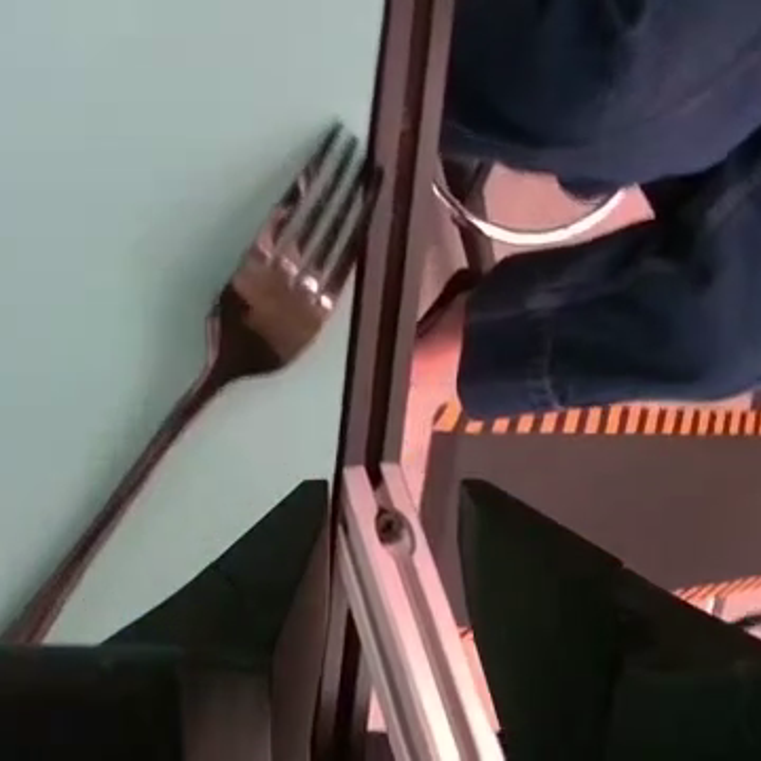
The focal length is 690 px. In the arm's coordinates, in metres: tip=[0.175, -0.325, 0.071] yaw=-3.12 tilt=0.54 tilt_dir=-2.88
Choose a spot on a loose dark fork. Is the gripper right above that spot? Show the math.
Loose dark fork: at (258, 318)
Spot straight below the gripper: (214, 404)
Error right in the picture: about 0.009 m
Error up in the picture: about 0.023 m
Picture right, in the arm's axes = (cos(yaw), sin(yaw)) = (cos(-3.12), sin(-3.12)) = (-1.000, -0.022)
Picture up, in the arm's axes = (-sin(yaw), cos(yaw)) = (0.022, -1.000)
Move = error right * picture right + error up * picture up = 0.009 * (-1.000, -0.022) + 0.023 * (0.022, -1.000) = (-0.008, -0.023) m
Goal = tip + move = (0.175, -0.325) + (-0.008, -0.023) = (0.167, -0.348) m
Distance to move = sqrt((-0.008)^2 + (-0.023)^2) = 0.024 m
Lined up (within 0.02 m)? 0.024 >= 0.02, so no
